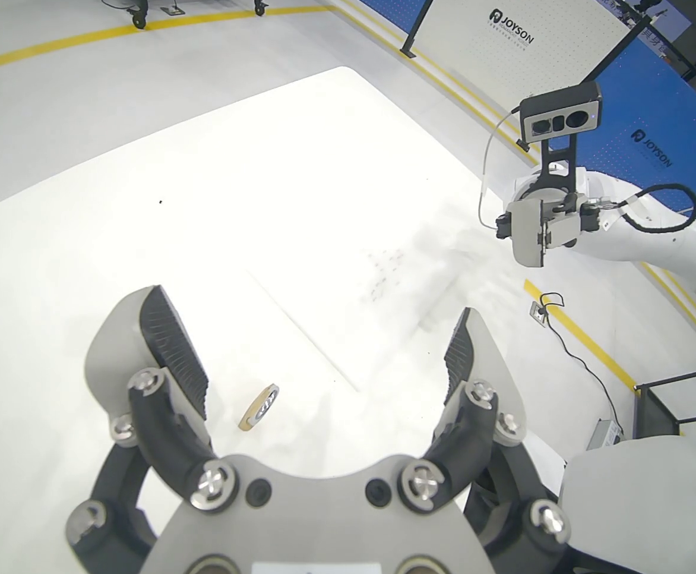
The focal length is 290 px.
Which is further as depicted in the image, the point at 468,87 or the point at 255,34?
the point at 468,87

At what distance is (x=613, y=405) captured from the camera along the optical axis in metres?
1.64

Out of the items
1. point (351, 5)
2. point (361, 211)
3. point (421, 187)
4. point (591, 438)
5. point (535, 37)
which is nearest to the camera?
point (361, 211)

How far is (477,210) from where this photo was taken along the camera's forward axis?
61.8 cm

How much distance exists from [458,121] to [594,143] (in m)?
1.11

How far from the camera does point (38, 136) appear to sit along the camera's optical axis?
100.2cm

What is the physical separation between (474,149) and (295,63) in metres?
1.55

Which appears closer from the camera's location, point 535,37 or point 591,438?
point 591,438

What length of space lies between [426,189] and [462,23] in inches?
107.14

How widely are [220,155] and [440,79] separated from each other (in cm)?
303.2

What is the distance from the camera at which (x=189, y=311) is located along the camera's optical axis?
28.1 centimetres

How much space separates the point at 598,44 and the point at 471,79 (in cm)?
93.0

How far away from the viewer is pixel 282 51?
1938 millimetres

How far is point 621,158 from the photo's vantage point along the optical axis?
91.34 inches

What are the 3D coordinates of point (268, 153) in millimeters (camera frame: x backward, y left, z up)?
(-430, 122, 206)

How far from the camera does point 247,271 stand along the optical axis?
1.081 feet

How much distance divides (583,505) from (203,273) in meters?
0.60

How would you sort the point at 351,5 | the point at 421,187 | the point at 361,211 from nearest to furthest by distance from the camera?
the point at 361,211 → the point at 421,187 → the point at 351,5

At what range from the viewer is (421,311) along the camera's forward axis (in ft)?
1.39

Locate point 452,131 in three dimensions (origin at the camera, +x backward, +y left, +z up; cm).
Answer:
(-239.8, -85.5, 127.5)

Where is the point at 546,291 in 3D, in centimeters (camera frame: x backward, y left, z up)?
(-183.4, -124.3, -2.9)

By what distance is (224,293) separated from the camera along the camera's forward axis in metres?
0.31

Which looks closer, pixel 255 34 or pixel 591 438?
pixel 591 438
